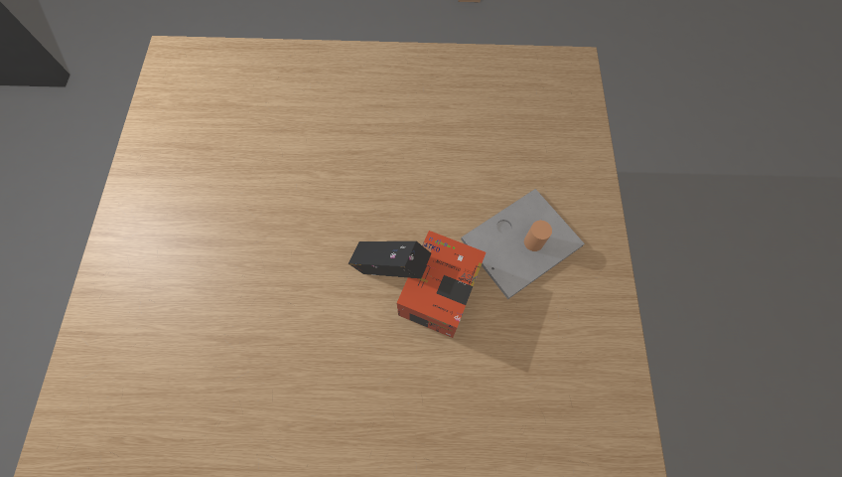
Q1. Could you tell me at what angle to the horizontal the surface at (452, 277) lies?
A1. 0 deg.

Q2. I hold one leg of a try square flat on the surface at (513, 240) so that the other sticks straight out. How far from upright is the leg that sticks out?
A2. 0 deg.

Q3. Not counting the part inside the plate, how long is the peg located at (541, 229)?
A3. 6 cm.

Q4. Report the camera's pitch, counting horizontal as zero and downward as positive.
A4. 67 deg.

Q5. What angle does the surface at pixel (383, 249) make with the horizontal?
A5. 44 deg.

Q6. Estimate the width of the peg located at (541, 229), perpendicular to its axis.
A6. 3 cm.

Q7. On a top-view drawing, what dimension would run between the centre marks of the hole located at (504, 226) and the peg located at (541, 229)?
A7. 6 cm.

